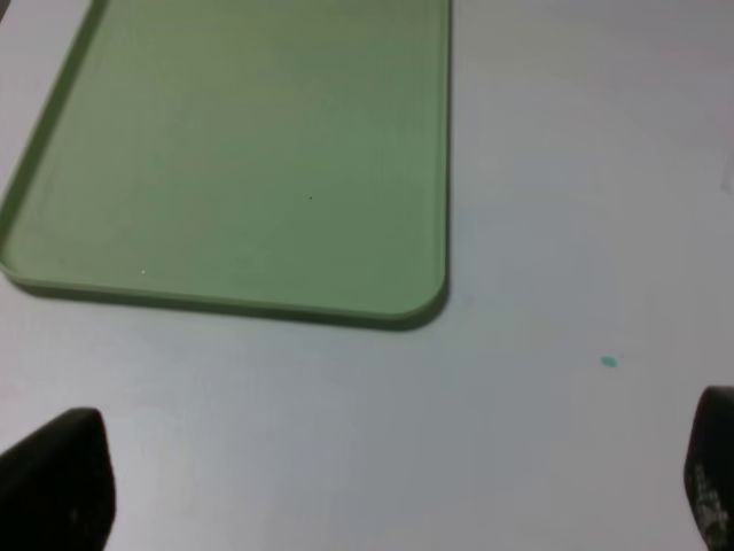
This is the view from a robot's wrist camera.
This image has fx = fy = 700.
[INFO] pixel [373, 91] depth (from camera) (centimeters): 48
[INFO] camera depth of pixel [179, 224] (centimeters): 42
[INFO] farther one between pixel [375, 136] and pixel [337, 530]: pixel [375, 136]
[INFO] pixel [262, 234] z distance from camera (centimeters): 42
